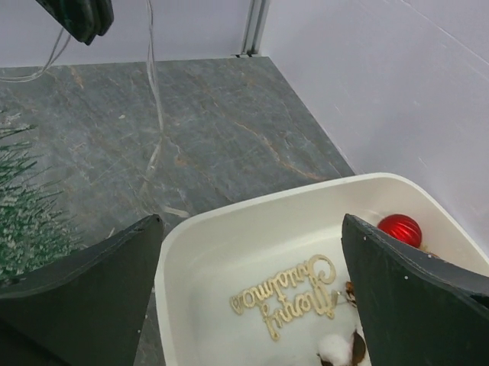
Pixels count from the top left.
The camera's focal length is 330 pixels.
### Starting a slow upward pan at the bottom of the picture, which would a viewer see before the other: the white cotton ornament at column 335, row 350 or the red ball?
The white cotton ornament

### Compared with the spot now at the image centre, does the white cotton ornament slip out of the picture earlier or later when the camera turns right?
Later

### In standard image coordinates, is the x value of the white cotton ornament less than half the image width?
No

